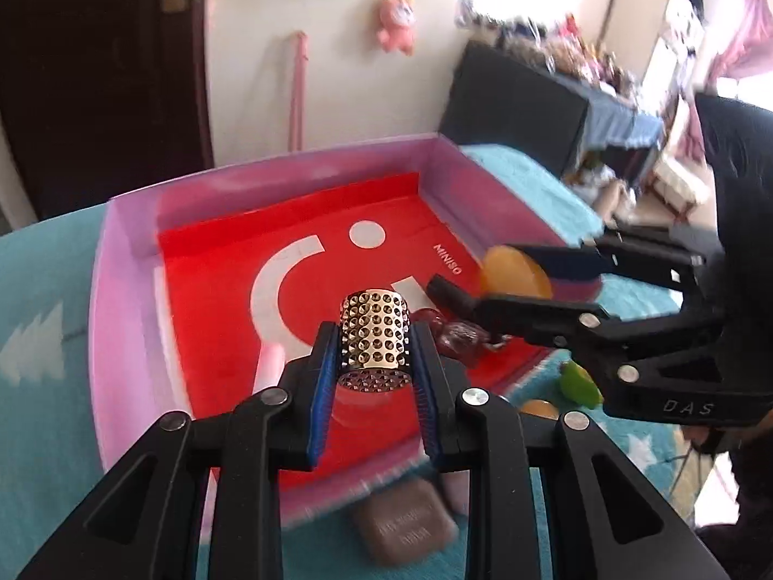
**For an observer way out past the green toy and the gold studded cylinder at (375, 334), facing the camera, which would be the foreground object, the gold studded cylinder at (375, 334) or the green toy?**
The green toy.

**In a photo editor, should I drag the gold studded cylinder at (375, 334) left or right to bring it horizontally closer to the green toy?**
Right.

**Suppose a laser rangefinder on the camera measures both. Which reflection returns sooner, the green toy or the gold studded cylinder at (375, 334)?**
The gold studded cylinder.

**Would it be wrong to deny that the green toy is to the right of the gold studded cylinder at (375, 334), from the camera's perspective?**
Yes.

**Placing a thin print of this photo face up on a lightbox and looking down, which side would the pink box at (118, 312) appear on: right or left?**
Left.

